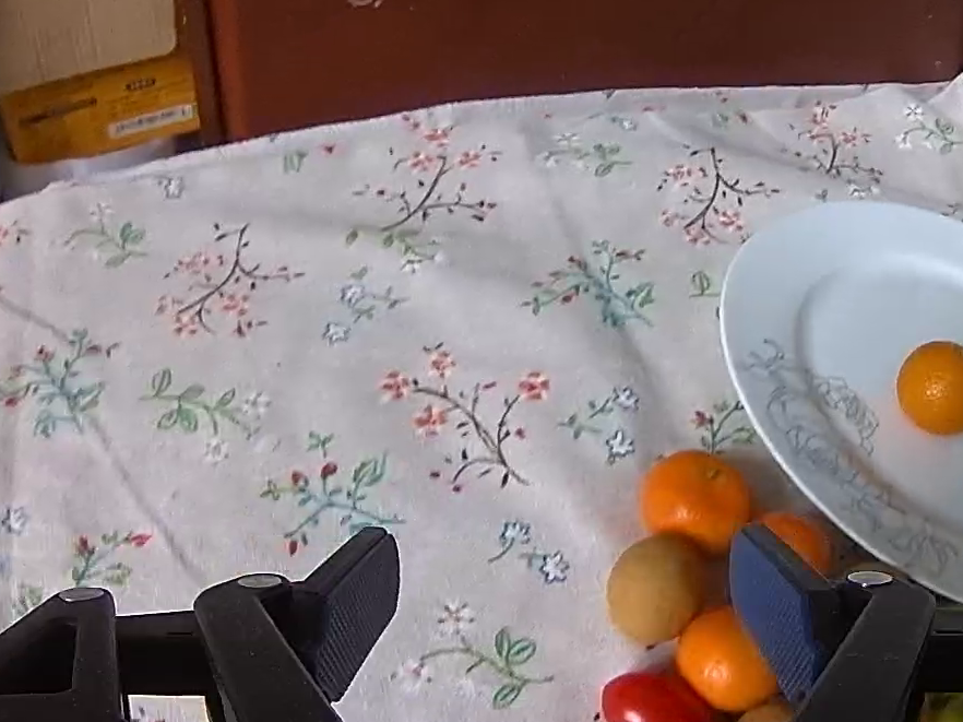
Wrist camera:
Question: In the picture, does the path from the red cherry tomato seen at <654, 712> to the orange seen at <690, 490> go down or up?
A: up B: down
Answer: A

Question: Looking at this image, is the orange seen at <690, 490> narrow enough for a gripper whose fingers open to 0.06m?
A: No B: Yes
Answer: B

